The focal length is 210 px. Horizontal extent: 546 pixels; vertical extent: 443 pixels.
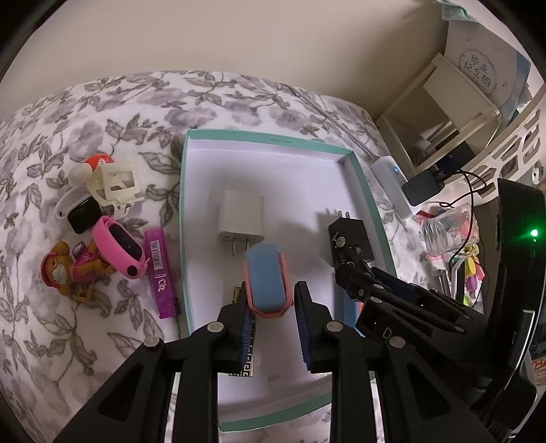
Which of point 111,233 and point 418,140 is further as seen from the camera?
point 418,140

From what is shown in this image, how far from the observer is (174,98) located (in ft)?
0.790

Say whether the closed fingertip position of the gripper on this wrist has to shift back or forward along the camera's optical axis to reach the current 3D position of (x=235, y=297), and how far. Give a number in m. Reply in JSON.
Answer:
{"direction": "forward", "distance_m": 0.046}

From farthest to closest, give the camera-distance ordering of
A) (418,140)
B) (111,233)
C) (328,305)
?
1. (418,140)
2. (328,305)
3. (111,233)

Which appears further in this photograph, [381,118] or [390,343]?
[381,118]

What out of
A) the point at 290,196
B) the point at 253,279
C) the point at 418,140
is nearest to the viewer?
the point at 253,279

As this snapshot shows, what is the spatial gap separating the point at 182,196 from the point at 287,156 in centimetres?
15.2

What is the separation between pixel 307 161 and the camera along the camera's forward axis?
27.3cm

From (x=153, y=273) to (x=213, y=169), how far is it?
0.128m

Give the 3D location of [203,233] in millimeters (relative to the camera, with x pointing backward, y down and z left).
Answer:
(-191, -1, 65)

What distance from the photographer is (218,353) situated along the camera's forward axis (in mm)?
68

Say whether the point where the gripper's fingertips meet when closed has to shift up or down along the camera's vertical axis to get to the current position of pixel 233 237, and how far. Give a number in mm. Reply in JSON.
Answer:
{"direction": "up", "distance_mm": 32}

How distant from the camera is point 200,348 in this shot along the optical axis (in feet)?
0.211

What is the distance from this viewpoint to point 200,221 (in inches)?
7.66

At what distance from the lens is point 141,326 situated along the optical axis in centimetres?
14.5

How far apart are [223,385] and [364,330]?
13.6 centimetres

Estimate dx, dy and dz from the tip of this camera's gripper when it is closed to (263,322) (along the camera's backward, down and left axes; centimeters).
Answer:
(-5.0, 4.7, 0.8)

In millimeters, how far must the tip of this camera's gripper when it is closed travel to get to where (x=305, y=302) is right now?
37

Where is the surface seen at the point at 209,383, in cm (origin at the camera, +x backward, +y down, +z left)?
(-5.0, 4.6, 1.9)

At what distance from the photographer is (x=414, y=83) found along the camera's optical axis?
1.101 ft

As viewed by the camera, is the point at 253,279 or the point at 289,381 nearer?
the point at 253,279

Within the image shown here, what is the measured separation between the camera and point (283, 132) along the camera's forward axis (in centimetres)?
28.2

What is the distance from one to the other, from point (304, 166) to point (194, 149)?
14.2 cm

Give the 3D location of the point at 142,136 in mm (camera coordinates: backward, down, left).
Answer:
(-203, -122, 160)

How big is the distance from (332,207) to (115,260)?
9.42 inches

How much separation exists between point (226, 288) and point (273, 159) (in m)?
0.164

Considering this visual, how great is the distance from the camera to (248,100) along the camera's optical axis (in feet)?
0.940
